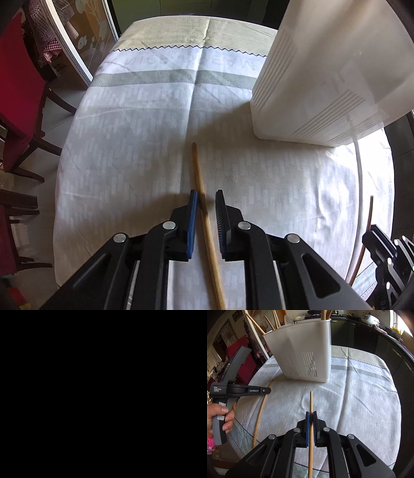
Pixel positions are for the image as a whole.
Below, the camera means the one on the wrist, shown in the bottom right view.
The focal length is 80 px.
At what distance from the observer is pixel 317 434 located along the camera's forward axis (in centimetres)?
7.5

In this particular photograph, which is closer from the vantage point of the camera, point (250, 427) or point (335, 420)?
point (335, 420)

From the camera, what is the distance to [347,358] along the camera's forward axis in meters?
0.26

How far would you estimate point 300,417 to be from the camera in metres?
0.18

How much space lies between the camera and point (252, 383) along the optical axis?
11.28 inches

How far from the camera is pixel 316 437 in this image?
0.07m

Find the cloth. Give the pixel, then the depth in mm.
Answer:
(355,403), 169 mm

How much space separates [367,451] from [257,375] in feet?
1.37

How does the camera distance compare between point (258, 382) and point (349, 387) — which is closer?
point (349, 387)

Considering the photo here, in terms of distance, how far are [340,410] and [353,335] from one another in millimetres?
1572

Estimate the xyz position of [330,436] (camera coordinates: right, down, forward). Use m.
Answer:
(0.020, 0.039, 0.066)

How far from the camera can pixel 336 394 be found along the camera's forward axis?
0.19 metres

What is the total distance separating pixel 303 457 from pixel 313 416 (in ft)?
0.34

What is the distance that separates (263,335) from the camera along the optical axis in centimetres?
11.3

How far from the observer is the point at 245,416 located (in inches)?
8.11

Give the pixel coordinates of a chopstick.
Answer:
(310, 439)

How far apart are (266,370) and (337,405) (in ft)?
1.06

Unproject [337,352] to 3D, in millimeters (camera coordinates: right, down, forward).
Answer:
(117, -178, 287)

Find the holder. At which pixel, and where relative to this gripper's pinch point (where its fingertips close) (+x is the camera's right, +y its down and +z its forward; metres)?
(305,352), offset (-0.010, -0.121, 0.014)

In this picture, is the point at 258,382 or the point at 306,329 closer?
the point at 306,329
